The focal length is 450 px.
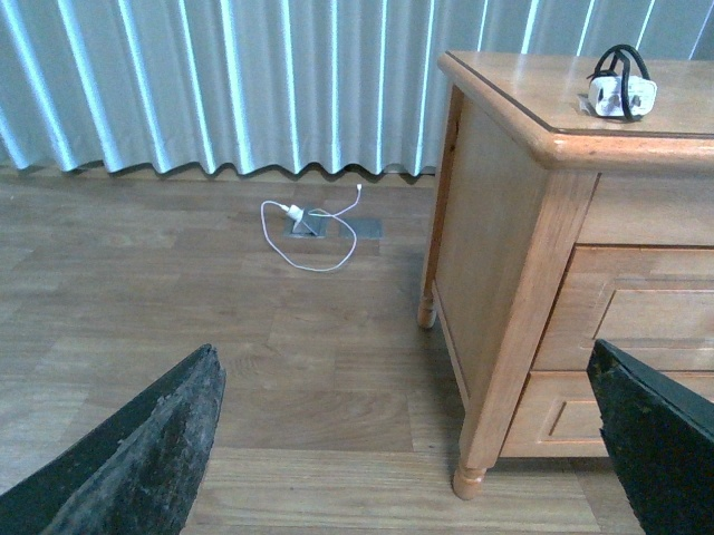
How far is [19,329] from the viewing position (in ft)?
2.91

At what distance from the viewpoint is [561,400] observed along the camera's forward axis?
1.575 ft

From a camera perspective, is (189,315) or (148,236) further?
(148,236)

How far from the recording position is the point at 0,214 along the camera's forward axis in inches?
49.74

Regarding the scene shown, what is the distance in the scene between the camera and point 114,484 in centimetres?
6.7

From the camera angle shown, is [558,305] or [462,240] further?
[462,240]

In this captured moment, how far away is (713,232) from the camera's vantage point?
1.194 feet

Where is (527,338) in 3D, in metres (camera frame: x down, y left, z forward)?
(0.062, -0.163, 0.426)

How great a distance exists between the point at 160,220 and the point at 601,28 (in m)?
1.38

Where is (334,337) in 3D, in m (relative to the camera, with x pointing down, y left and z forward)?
(0.128, 0.046, 0.899)

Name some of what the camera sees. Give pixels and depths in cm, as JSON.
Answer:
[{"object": "wood-plank floor", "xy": [166, 302], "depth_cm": 97.0}]

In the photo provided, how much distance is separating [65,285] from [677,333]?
1133 millimetres

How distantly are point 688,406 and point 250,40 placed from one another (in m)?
1.46

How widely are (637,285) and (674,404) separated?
37.2 cm

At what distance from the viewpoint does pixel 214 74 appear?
4.379 feet

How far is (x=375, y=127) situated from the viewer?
57.03 inches

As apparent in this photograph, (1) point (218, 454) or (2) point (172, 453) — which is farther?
(1) point (218, 454)

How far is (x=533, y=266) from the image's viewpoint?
1.240 feet
